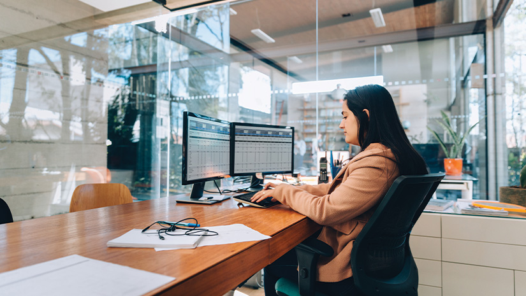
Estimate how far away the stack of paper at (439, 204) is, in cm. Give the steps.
Opposite edges: (427, 204), (452, 205)
True size ≈ 15.7 cm
Size in pixels = √((452 − 427)² + (205 − 204)²) = 25 px
Focal length ≈ 310 px
Distance from the camera = focal length × true size ÷ size in pixels = 310 × 15.7 ÷ 25 = 194.7 cm
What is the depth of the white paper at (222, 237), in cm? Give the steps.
Opposite edges: (154, 248), (270, 236)
True size ≈ 34.6 cm
Size in pixels = √((270 − 154)² + (248 − 236)²) = 117 px
Distance from the camera = focal length × true size ÷ size in pixels = 310 × 34.6 ÷ 117 = 91.7 cm
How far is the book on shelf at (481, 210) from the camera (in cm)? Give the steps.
Opposite edges: (461, 208), (508, 213)
True size ≈ 26.7 cm
Size in pixels = √((508 − 461)² + (213 − 208)²) = 47 px
Distance from the camera = focal length × true size ÷ size in pixels = 310 × 26.7 ÷ 47 = 176.1 cm
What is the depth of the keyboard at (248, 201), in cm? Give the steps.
Opposite edges: (233, 196), (279, 203)
True size ≈ 22.8 cm
Size in pixels = √((279 − 233)² + (203 − 196)²) = 47 px
Distance from the camera = focal length × true size ÷ size in pixels = 310 × 22.8 ÷ 47 = 150.4 cm
